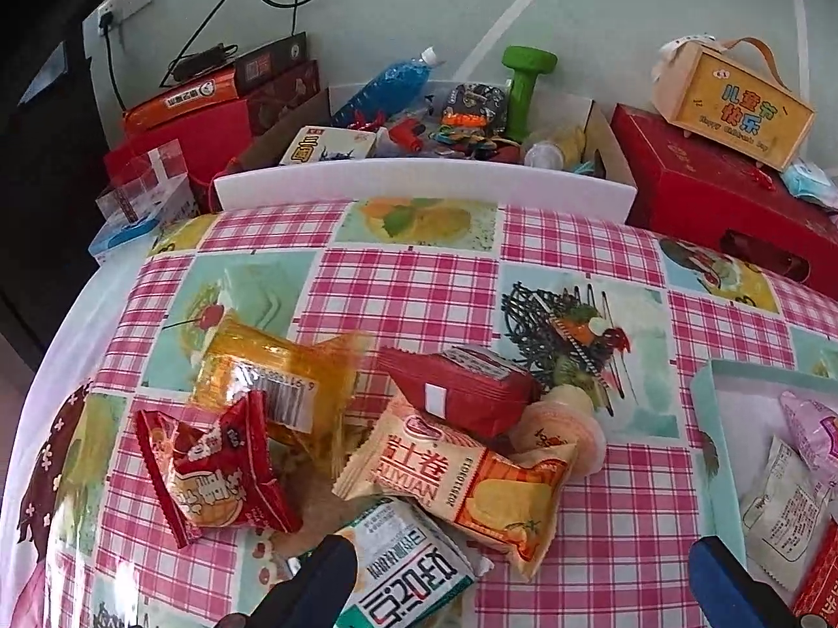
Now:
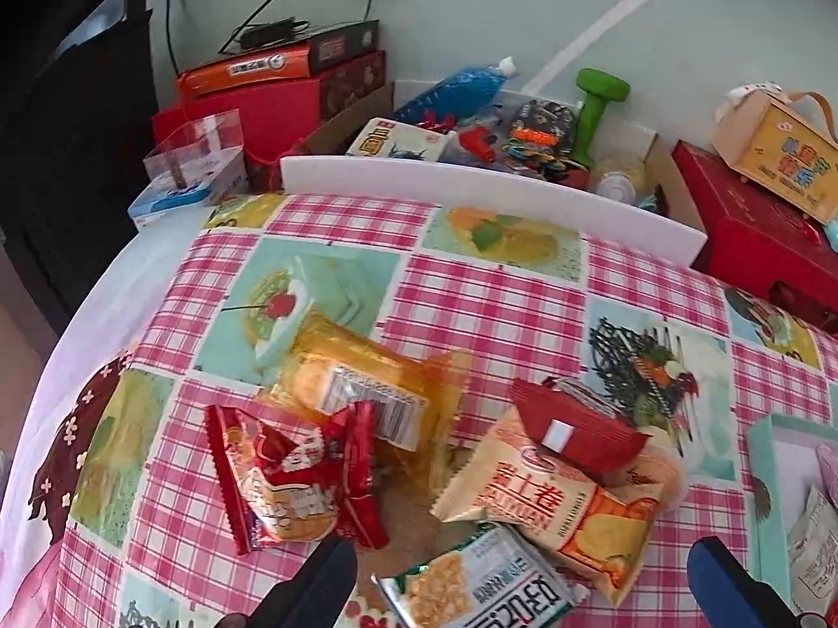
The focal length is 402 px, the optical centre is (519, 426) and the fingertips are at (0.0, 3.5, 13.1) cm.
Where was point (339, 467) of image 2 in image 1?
[243, 454]
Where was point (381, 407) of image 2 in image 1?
[275, 393]
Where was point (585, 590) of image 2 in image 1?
[489, 563]
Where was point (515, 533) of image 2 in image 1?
[413, 506]
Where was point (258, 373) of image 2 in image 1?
[193, 380]
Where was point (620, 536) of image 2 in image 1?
[517, 502]
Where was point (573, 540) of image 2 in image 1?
[464, 509]
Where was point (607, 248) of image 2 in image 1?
[525, 214]
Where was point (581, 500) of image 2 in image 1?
[468, 466]
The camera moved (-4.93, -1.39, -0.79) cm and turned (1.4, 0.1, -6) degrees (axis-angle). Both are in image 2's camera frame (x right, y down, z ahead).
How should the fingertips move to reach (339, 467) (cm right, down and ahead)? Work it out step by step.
Same point in image 1: (243, 454)
Lens distortion: too large to triangulate
Estimated depth ≈ 15.6 cm
Right of the camera ≈ -7.5 cm
Down from the camera ≈ 1.7 cm
From the fingertips = (right, down, depth) - fingertips = (-7.5, 1.7, 15.6) - (0.0, 3.5, 13.1) = (-7.5, -1.8, 2.5) cm
Between the fingers? no
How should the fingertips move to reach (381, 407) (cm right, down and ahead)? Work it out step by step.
Same point in image 1: (275, 393)
Lens distortion: too large to triangulate
Estimated depth ≈ 16.4 cm
Right of the camera ≈ -5.9 cm
Down from the camera ≈ -0.8 cm
From the fingertips = (right, down, depth) - fingertips = (-5.9, -0.8, 16.4) - (0.0, 3.5, 13.1) = (-5.9, -4.3, 3.3) cm
Between the fingers? no
